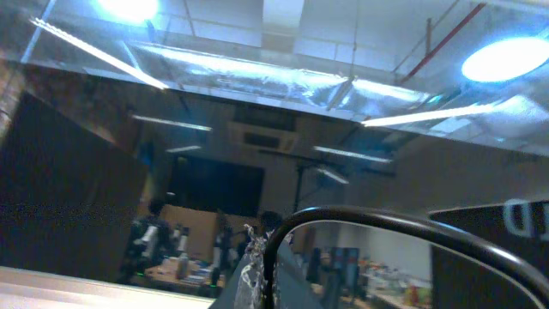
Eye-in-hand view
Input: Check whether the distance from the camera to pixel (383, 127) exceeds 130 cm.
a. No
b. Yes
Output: a
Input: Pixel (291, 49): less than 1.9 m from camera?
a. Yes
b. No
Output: a
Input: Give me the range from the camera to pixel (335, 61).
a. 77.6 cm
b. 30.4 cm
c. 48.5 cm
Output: a
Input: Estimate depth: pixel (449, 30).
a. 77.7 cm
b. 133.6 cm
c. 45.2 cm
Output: a
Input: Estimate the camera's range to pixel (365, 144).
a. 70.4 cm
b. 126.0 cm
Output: a
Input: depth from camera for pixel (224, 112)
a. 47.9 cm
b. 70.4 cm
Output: b
